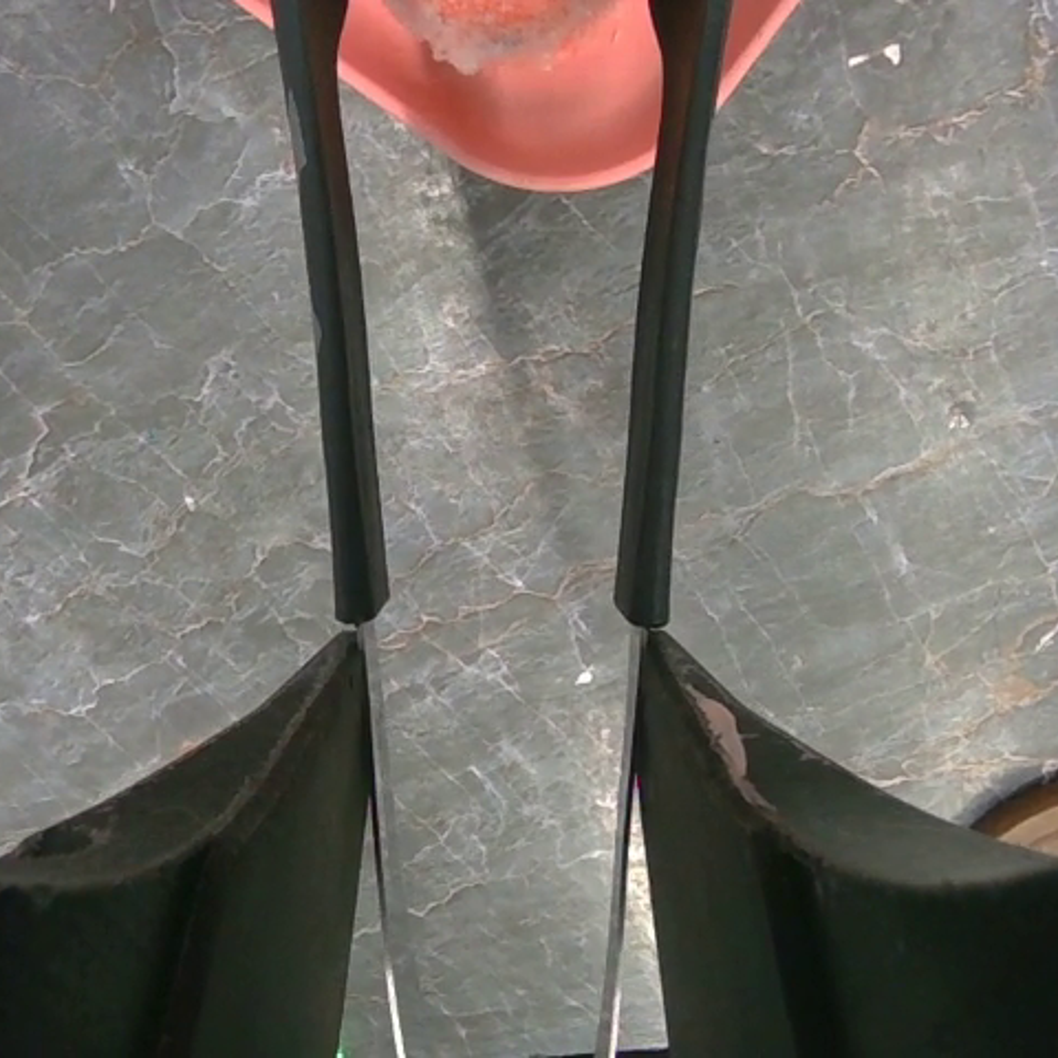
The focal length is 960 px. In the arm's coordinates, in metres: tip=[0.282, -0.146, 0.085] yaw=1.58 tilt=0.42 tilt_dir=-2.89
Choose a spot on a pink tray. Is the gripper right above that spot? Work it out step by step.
Pink tray: at (558, 133)
Spot straight below the gripper: (540, 462)
Offset right in the image ≈ 0.004 m
Offset up in the image ≈ 0.070 m
Image right, in the arm's axes = (cos(yaw), sin(yaw)) = (cos(1.58), sin(1.58)) = (-0.009, 1.000)
Image up, in the arm's axes = (-sin(yaw), cos(yaw)) = (-1.000, -0.009)
Move = offset right × image right + offset up × image up = 0.004 × (-0.009, 1.000) + 0.070 × (-1.000, -0.009) = (-0.070, 0.003) m
Target = tip + move = (0.282, -0.146) + (-0.070, 0.003) = (0.212, -0.143) m
Distance to move = √((-0.070)² + 0.003²) = 0.070 m
Lined up (within 0.02 m)? 0.070 ≥ 0.02, so no
